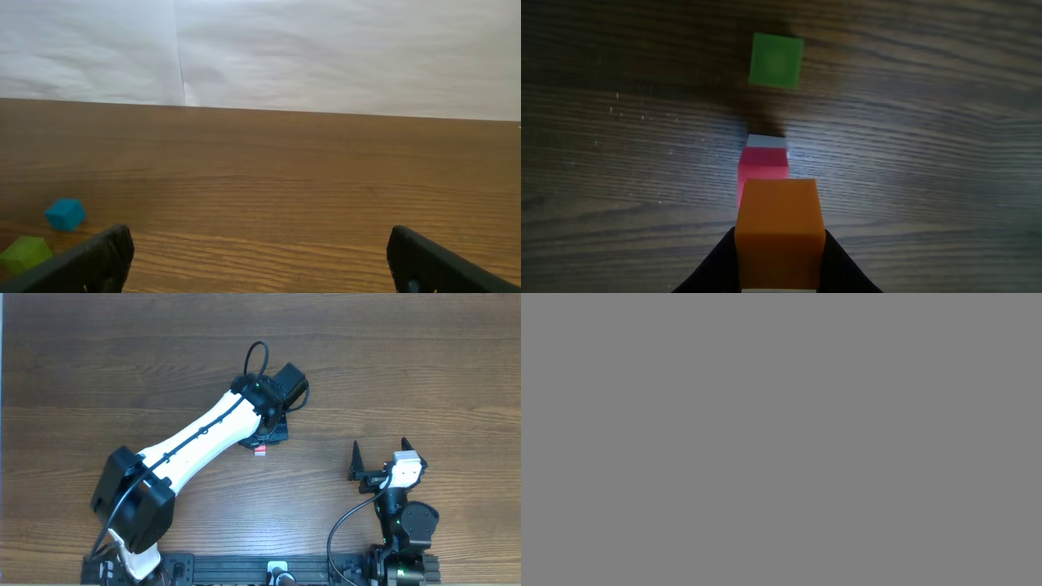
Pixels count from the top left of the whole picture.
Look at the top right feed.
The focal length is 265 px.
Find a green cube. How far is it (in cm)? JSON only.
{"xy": [776, 59], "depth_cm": 13.8}
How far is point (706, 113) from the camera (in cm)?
17.2
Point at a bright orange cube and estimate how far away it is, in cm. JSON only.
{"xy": [780, 220], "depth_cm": 8.3}
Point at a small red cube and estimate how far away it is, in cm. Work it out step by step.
Pixel: (763, 169)
Endpoints: (738, 170), (788, 171)
Size in pixels = √((788 - 738)² + (171 - 170)²) = 50 px
Actual size ≈ 2.5 cm
Distance from the camera = focal length · actual size / size in pixels = 265 · 2.5 / 50 = 13.2 cm
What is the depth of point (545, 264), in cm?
20.9
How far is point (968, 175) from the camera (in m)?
0.194
